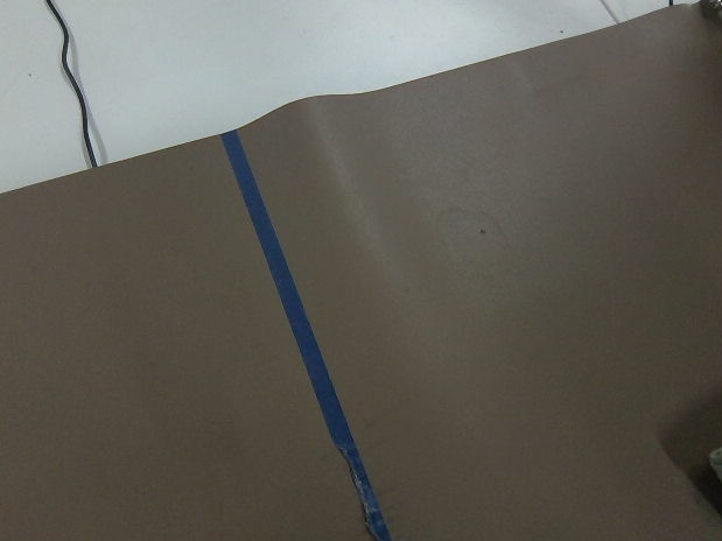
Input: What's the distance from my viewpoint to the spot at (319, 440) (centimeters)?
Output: 27.3 cm from the camera.
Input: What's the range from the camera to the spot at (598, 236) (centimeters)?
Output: 32.8 cm, roughly.
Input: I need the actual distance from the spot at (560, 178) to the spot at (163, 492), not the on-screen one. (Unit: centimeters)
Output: Close to 28.6 cm.
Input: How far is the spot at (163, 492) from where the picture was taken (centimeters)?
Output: It's roughly 25.9 cm from the lens.
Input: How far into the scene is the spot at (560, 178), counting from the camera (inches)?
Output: The depth is 13.4 in.
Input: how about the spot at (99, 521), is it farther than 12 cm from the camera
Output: yes
